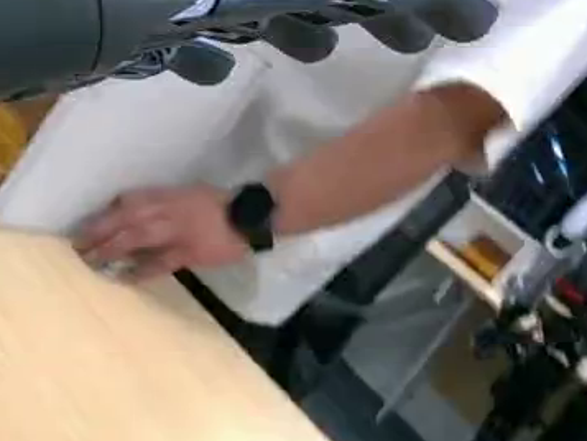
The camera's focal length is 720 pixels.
Prompt: Please tell me the depth of the point at (201, 236) as seen from the camera. Give it in inches.
Response: about 26.5 inches

Prompt: Please tell me the depth of the point at (331, 84) as seen from the camera. Give it in inches.
Response: about 29.8 inches

Prompt: Please tell me the depth of the point at (198, 203) as seen from the camera. Give it in inches.
Response: about 26.8 inches

Prompt: Please tell me the depth of the point at (487, 132) as seen from the camera. Give it in inches.
Response: about 24.7 inches

Prompt: Please tell me the depth of the point at (173, 255) as seen from the camera. Give it in inches.
Response: about 26.8 inches

Prompt: Please tell me the depth of the point at (270, 97) as seen from the camera. Give it in inches.
Response: about 30.7 inches

Prompt: What's the z-distance of the point at (267, 114) from the camera in inches?
Response: about 31.0 inches

